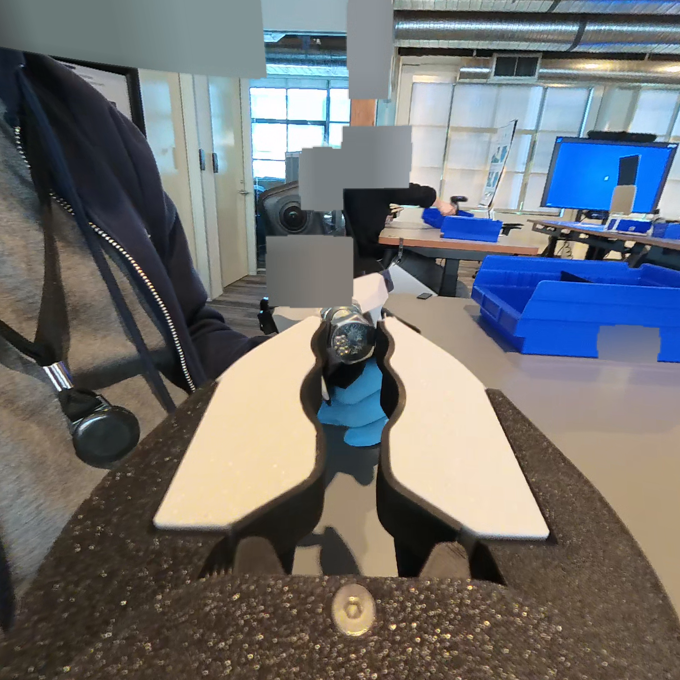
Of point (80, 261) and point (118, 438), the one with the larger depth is point (80, 261).
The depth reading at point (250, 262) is 434.6 cm.
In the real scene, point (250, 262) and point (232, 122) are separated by 137.6 cm, point to point.
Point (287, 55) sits 445.5 cm from the camera.
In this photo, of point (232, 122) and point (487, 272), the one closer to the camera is point (487, 272).
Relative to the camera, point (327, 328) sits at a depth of 13.2 cm.
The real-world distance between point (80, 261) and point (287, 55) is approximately 531.3 cm.
